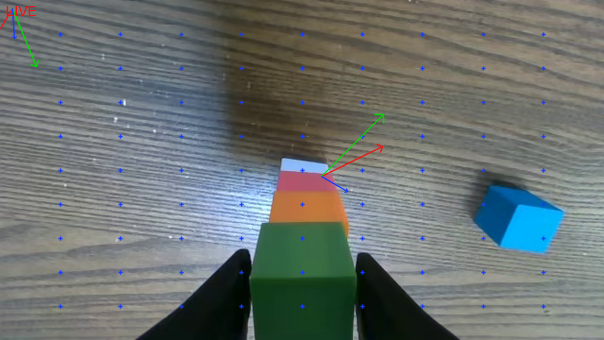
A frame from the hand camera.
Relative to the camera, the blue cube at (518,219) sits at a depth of 15.9 centimeters.
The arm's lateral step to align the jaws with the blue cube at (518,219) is 11.2 centimeters to the right.
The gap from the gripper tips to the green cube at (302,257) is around 1.9 centimeters.
